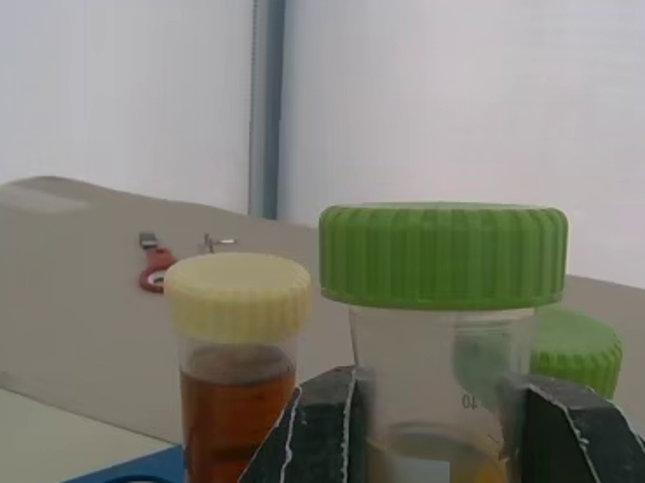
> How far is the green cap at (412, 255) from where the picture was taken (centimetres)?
7.8 cm
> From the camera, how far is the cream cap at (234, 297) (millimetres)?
149 mm
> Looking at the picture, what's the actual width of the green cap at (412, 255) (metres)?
0.012 m
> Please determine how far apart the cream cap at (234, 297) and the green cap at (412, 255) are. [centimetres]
7.9 cm
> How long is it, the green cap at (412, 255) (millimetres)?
30 mm
